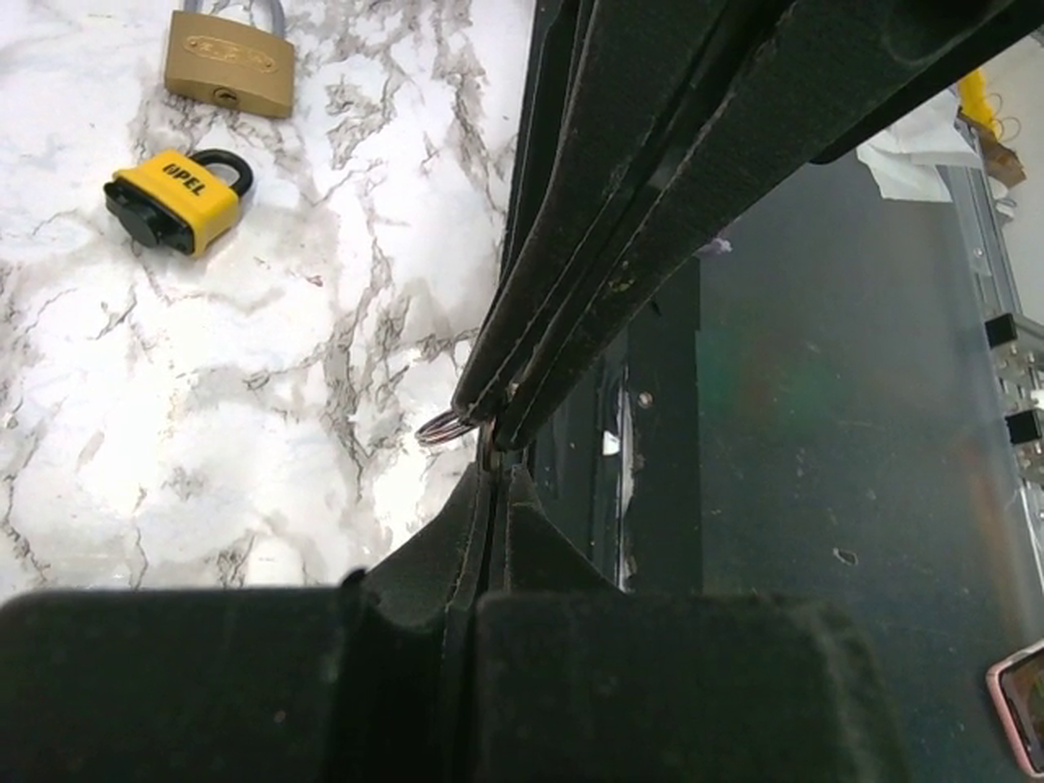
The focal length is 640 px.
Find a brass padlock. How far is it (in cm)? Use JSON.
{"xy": [225, 64], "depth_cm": 36.0}
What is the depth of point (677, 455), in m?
0.429
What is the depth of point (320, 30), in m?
0.420
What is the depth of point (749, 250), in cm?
53.5
